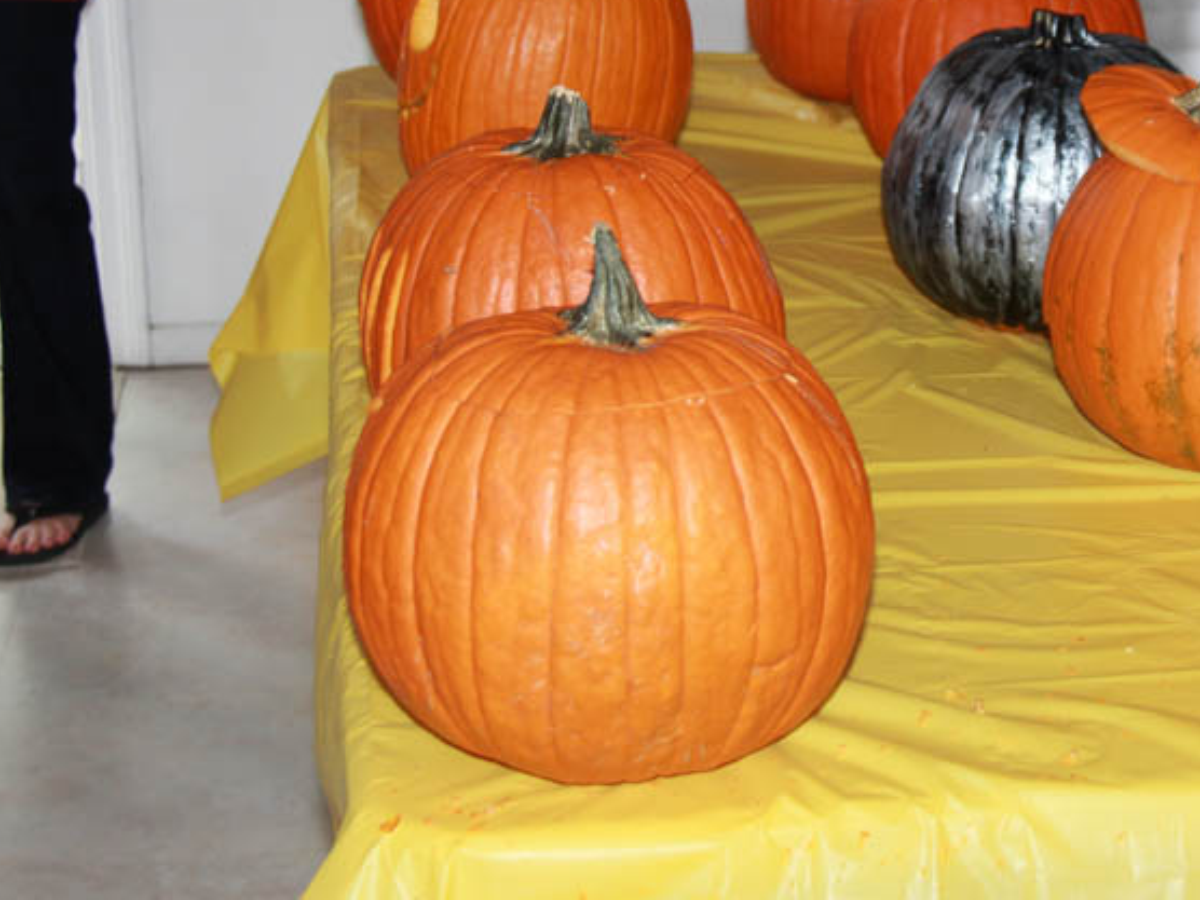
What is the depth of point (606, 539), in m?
0.99
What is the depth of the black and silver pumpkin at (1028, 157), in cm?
156.5
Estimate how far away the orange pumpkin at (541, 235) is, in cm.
133.5
